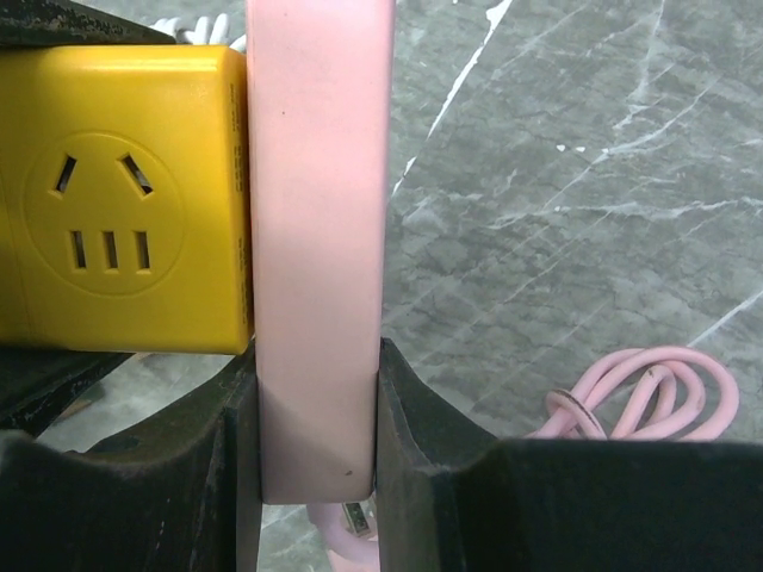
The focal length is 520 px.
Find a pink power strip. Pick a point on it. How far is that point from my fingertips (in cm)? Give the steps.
Where the fingertips would meet: at (323, 348), depth ≈ 14.9 cm
Pink power strip: at (321, 41), depth ≈ 9.3 cm
Ahead = object depth - fingertip depth = 9.3 - 14.9 = -5.6 cm
Right of the fingertips ≈ 0.2 cm
Down from the fingertips ≈ -6.2 cm
Total distance = √(ahead² + right² + down²) = √((-5.6)² + 0.2² + (-6.2)²) = 8.4 cm
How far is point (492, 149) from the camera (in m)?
0.30
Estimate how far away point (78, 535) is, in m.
0.04
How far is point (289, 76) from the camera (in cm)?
9.4
